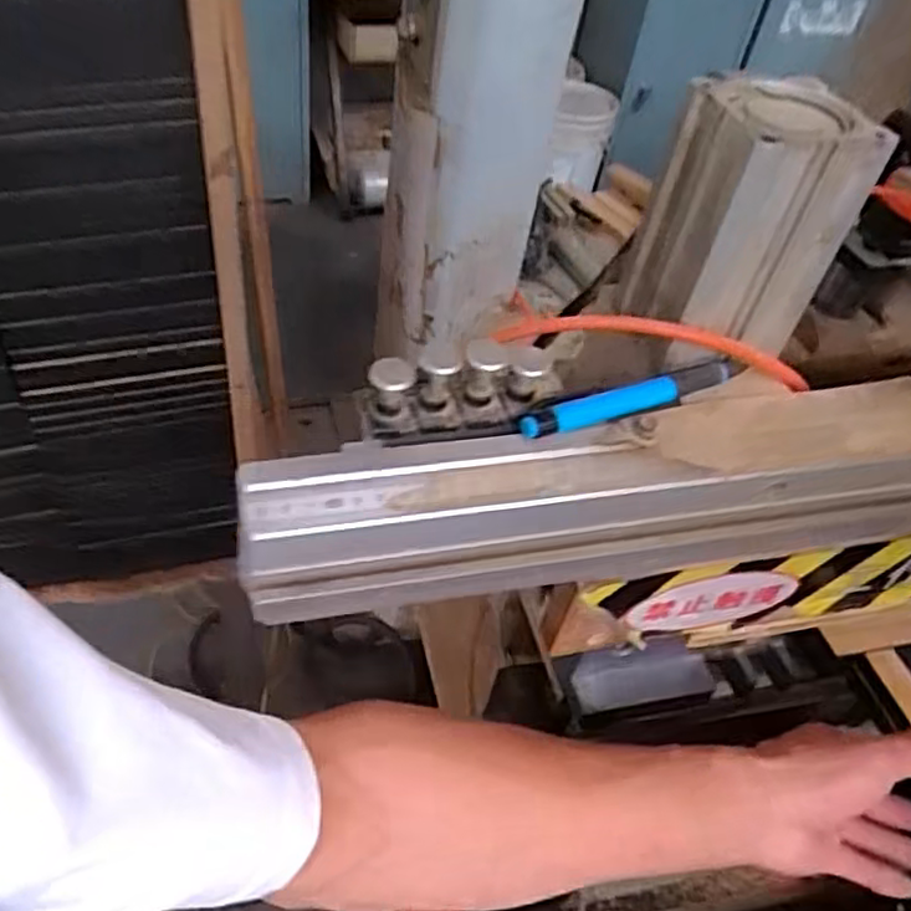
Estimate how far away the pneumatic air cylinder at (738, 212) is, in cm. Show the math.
Edge pixels: (811, 77), (712, 331)
Physical size across the line of sight ≈ 12.5 cm
Size in the image = √((811 - 712)² + (331 - 77)²) = 273 px
Focal length ≈ 770 px
Depth = focal length × physical size / size in the image = 770 × 12.5 / 273 = 35.3 cm
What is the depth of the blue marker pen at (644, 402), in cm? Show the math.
Edge pixels: (518, 428), (743, 368)
Physical size across the line of sight ≈ 10.8 cm
Size in the image = √((743 - 518)² + (428 - 368)²) = 233 px
Depth = focal length × physical size / size in the image = 770 × 10.8 / 233 = 35.7 cm
